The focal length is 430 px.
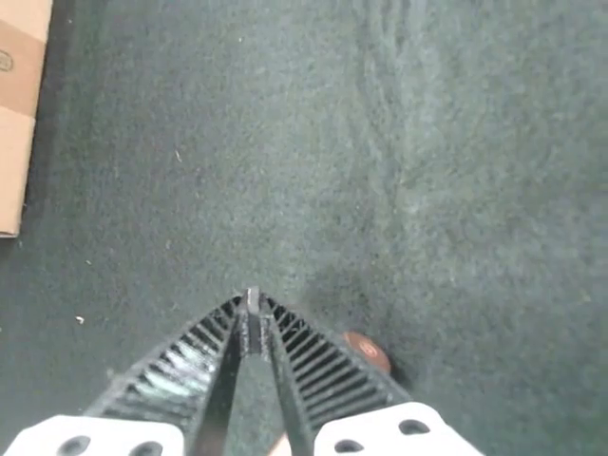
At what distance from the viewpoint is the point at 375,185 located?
172mm

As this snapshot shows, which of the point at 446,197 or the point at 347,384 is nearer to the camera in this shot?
the point at 347,384

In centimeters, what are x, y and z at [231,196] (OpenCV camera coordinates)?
(-3.0, -1.2, 20.5)

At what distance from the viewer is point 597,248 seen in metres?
0.121

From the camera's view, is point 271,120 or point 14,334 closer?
point 271,120

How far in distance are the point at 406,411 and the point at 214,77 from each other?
0.585ft

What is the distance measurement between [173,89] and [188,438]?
18.6cm

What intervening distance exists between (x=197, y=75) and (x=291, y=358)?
6.50 inches

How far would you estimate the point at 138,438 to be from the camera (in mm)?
72

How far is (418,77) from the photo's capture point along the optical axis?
0.162 m

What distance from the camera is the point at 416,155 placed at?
0.164 meters

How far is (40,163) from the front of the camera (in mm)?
273

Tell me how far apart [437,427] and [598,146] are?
93 millimetres

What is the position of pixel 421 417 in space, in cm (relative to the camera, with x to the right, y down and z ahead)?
(2.3, 3.6, 7.9)

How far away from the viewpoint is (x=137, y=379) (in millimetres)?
87

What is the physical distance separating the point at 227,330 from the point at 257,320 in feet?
0.055

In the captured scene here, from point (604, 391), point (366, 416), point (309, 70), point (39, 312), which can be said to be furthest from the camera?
point (39, 312)

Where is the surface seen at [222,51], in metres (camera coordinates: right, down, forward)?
(-0.034, -0.081, 0.209)

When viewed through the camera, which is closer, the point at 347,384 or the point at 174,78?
the point at 347,384

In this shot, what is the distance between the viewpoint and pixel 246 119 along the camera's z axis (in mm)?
202

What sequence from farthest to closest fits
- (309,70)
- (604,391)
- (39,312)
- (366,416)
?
(39,312)
(309,70)
(604,391)
(366,416)

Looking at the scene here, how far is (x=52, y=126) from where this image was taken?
0.270m
